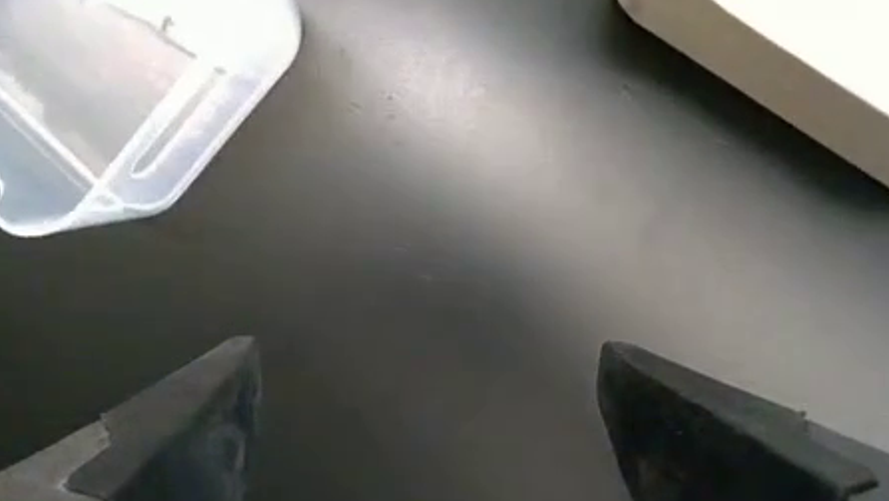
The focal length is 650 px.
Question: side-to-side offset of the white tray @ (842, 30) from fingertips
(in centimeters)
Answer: 18.1 right

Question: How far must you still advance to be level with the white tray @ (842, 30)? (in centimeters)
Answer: 17.8

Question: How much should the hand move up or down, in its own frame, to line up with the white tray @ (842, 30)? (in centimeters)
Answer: 5.1 up

